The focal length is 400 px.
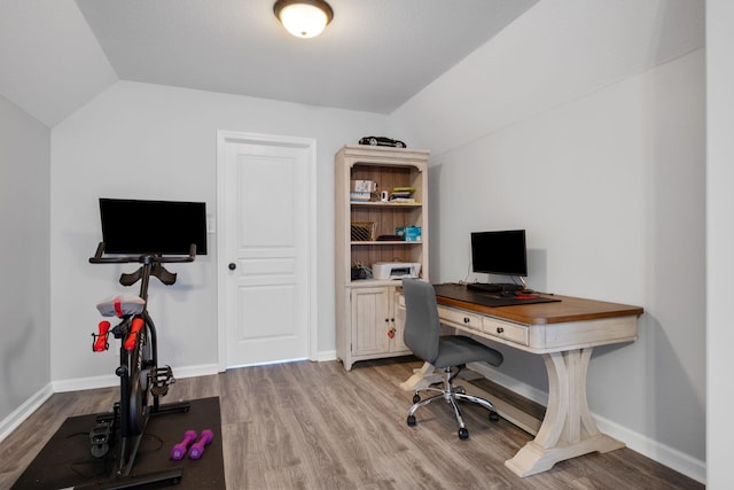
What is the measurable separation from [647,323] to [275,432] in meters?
2.23

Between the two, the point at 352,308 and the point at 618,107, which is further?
the point at 352,308

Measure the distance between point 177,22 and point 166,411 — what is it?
100 inches

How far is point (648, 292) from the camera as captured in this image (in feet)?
7.02

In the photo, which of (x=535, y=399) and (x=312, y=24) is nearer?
(x=312, y=24)

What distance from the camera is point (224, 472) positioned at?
2.04 metres

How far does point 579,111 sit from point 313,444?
8.52ft

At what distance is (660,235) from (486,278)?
142 centimetres

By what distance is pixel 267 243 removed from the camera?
12.6 feet

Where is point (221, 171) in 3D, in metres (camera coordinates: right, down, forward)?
(-1.32, -0.67, 3.62)

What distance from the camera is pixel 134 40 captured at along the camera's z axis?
270 cm

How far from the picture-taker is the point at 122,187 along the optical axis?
3.32 metres

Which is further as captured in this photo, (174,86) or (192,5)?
(174,86)

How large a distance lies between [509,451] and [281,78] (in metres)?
3.15

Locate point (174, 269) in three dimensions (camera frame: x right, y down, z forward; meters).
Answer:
(-1.67, 0.21, 3.45)

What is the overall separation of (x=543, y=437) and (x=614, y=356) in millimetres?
670

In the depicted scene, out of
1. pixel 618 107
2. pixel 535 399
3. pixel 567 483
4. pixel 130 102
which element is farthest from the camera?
pixel 130 102

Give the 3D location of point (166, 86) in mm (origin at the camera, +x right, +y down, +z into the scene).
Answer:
(-1741, -1377, 3463)

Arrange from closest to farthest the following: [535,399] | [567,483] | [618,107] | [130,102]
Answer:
[567,483], [618,107], [535,399], [130,102]

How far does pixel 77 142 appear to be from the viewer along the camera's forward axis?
321 cm

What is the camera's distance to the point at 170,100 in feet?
11.4

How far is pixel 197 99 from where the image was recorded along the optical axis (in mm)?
3559

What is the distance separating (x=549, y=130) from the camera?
2734mm
